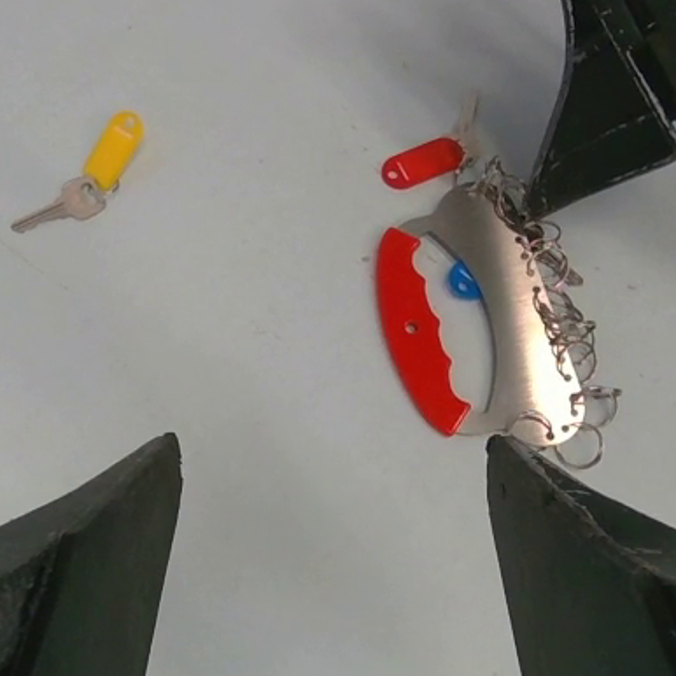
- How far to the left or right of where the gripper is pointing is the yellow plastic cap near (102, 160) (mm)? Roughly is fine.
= left 129
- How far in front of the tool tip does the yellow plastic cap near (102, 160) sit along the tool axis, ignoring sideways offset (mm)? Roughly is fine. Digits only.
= 252
